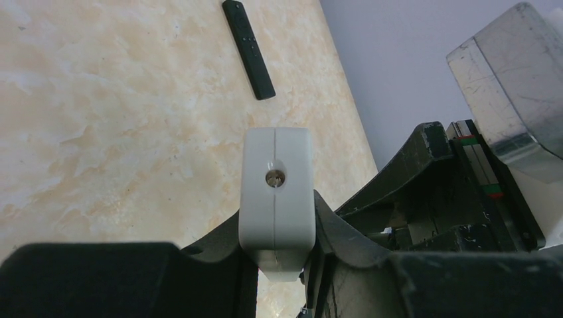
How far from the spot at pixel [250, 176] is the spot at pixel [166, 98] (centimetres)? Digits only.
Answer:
26.9
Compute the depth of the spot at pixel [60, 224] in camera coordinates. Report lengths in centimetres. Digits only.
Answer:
21.2
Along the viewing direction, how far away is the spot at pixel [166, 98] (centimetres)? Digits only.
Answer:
31.0
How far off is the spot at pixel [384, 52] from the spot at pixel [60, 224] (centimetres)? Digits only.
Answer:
74.2
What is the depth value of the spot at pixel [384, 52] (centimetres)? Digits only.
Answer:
73.2
